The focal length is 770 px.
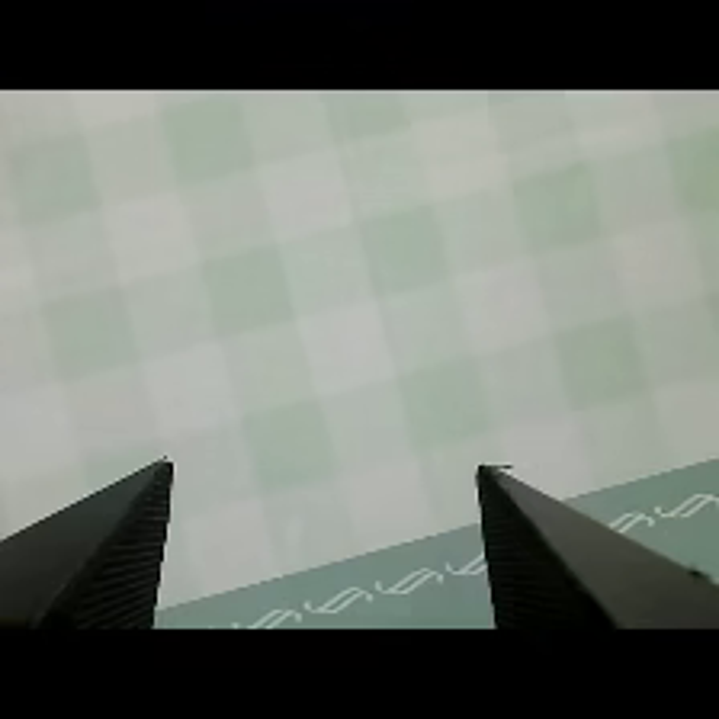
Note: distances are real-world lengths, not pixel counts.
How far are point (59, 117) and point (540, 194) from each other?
0.762 feet

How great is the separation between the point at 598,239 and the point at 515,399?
87 mm

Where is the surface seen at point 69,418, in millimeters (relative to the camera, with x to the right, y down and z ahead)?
(-125, 22, 362)

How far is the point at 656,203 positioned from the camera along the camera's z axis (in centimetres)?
36.8

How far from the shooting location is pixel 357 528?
1.188 feet

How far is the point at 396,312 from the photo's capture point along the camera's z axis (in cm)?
36.5

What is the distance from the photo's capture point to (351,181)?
36.7cm

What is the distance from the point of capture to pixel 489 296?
14.41 inches

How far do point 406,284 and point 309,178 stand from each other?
6.8 centimetres

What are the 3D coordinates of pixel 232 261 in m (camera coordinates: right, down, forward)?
(-0.048, -0.052, 0.365)

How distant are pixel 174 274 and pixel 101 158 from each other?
2.59 inches

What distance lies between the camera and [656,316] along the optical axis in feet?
1.203

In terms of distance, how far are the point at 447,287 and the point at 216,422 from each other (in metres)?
0.126

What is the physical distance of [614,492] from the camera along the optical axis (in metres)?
0.366

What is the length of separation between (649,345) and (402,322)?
118 millimetres

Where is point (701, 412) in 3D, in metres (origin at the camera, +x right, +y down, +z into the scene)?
(0.174, 0.019, 0.366)

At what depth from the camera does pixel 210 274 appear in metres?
0.365

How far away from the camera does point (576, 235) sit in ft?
1.205
